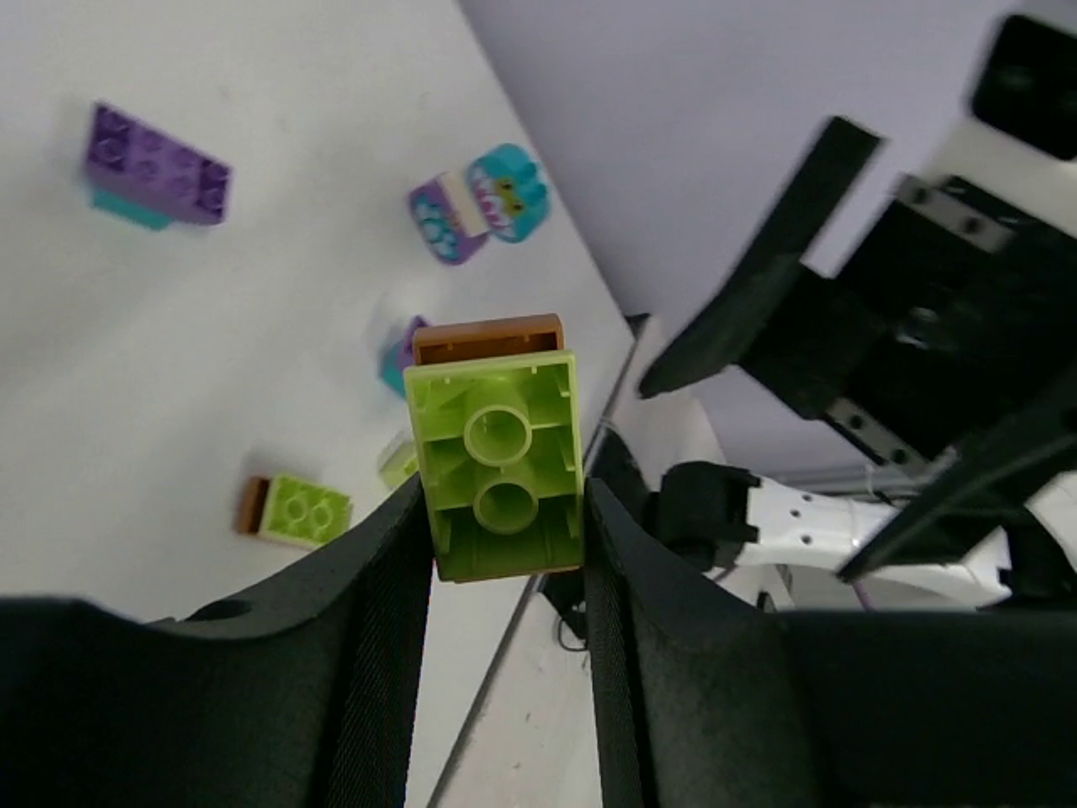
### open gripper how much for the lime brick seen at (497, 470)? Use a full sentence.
Side to side, the width of the lime brick seen at (497, 470) is about 3.1 cm.

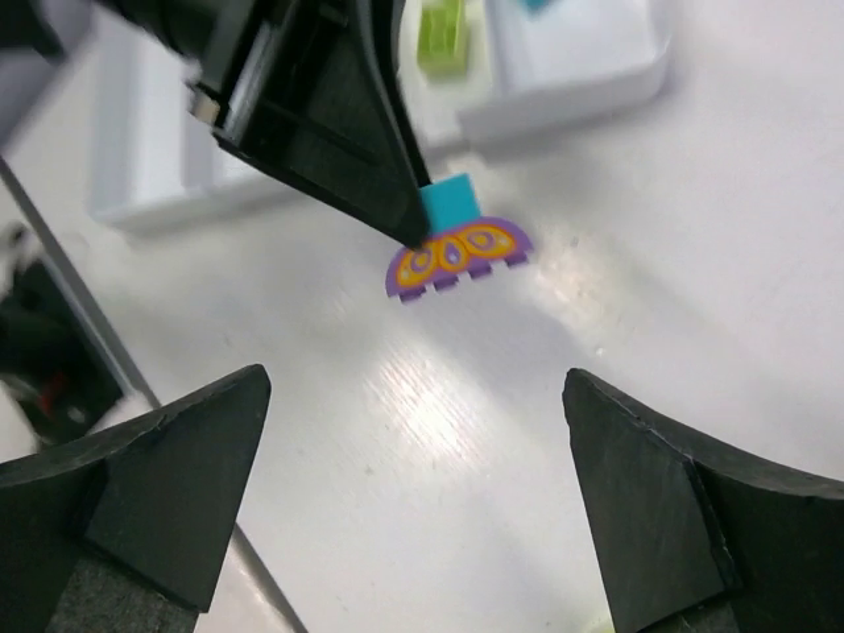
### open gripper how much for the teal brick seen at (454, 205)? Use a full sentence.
Side to side, the width of the teal brick seen at (454, 205) is about 2.0 cm.

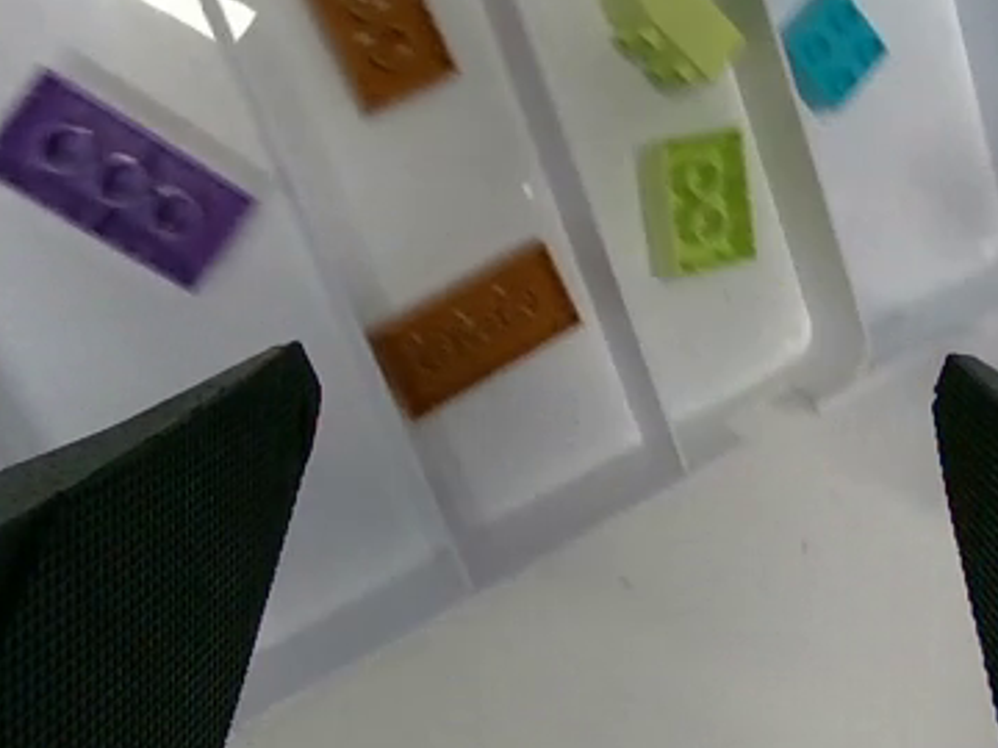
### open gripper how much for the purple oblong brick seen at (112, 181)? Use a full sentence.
Side to side, the width of the purple oblong brick seen at (112, 181) is about 3.1 cm.

